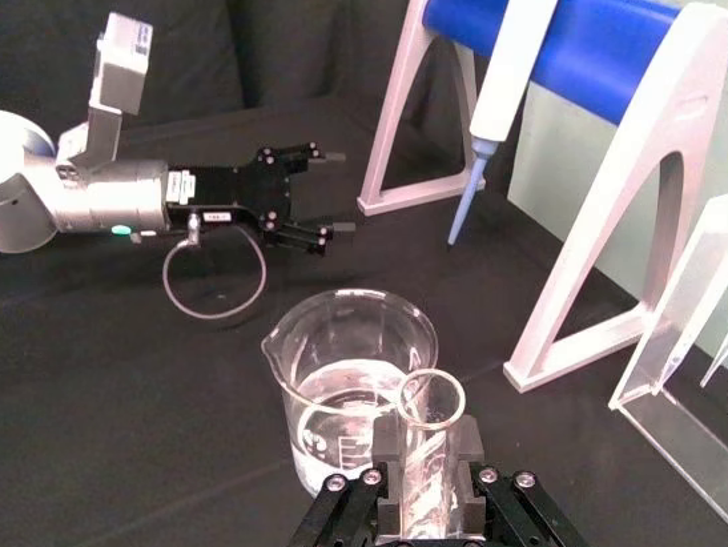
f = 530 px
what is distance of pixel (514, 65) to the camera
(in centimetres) Around 36.2 centimetres.
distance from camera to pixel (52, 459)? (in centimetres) Around 37.1 centimetres.
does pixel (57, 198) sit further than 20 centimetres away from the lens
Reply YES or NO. YES.
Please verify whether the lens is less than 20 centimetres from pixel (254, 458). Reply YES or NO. NO.
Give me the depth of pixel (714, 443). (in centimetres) Around 37.0 centimetres.
